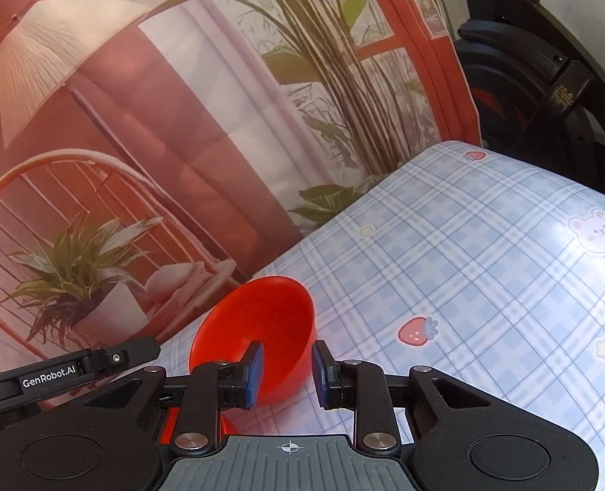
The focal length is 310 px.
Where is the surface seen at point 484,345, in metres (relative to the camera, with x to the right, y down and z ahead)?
(0.125, 0.065, 0.186)

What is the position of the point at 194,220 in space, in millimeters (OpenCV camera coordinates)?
(-150, -36, 432)

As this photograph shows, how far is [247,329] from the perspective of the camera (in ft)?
0.906

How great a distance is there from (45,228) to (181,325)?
0.888 feet

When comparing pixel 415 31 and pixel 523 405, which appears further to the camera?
pixel 415 31

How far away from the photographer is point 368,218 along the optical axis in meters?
0.334

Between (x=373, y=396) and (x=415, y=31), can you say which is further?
(x=415, y=31)

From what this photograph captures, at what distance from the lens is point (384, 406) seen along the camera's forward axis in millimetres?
68

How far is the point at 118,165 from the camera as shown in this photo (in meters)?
0.343

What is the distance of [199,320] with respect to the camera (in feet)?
1.239

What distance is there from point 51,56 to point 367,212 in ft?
1.359

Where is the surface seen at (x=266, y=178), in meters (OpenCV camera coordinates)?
(-0.049, -0.092, 0.434)

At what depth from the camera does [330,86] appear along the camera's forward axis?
38.5 cm

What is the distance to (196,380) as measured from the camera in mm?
79

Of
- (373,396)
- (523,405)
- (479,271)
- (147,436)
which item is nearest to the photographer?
(147,436)

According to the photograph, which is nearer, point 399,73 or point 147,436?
point 147,436

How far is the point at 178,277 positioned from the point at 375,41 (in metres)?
0.443

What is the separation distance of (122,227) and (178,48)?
24.3cm

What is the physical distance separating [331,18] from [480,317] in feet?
1.220

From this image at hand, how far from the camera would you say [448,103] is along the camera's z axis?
43.8 cm

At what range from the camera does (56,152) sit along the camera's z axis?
29.7 cm

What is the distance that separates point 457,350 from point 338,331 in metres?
0.100

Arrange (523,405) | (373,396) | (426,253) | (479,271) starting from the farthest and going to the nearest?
1. (426,253)
2. (479,271)
3. (523,405)
4. (373,396)
